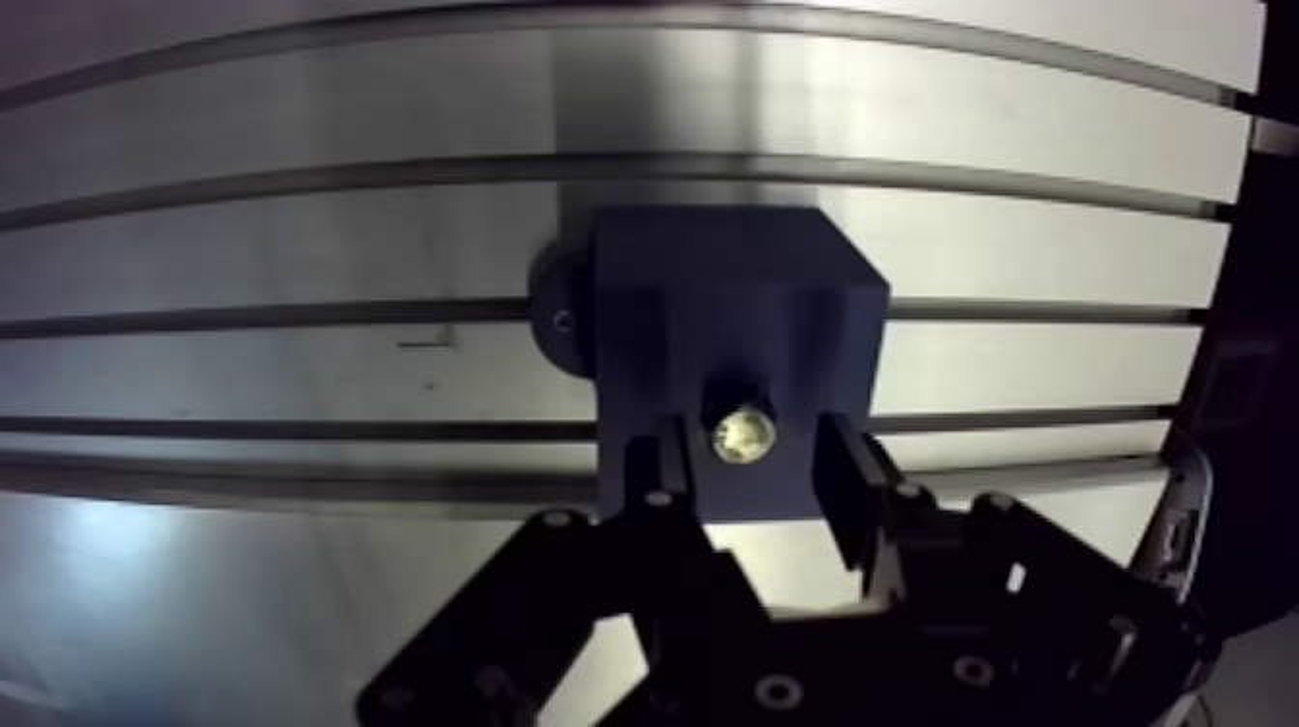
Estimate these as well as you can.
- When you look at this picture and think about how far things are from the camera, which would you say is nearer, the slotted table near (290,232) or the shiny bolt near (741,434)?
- The shiny bolt.
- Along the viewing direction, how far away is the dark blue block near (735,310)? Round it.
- 18 centimetres.
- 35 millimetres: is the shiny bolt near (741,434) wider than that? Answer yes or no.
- No.
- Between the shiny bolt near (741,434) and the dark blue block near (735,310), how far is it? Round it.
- 3 centimetres.
